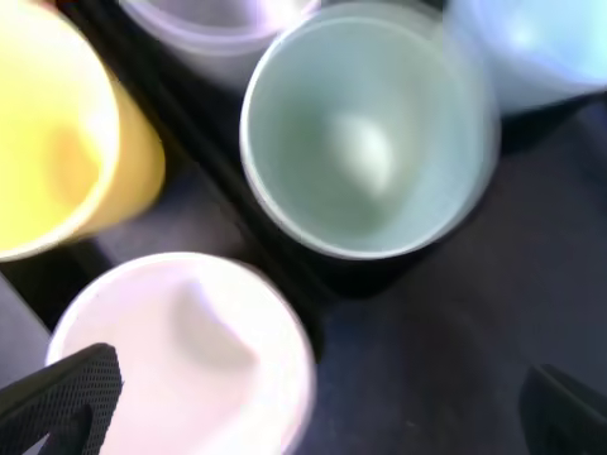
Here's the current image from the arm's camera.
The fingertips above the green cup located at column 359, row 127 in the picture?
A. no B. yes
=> A
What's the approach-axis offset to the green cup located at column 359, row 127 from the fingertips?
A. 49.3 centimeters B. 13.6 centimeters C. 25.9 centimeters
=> B
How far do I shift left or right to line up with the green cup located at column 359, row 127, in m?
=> Right: 0.017 meters
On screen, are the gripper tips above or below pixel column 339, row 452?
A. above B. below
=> A
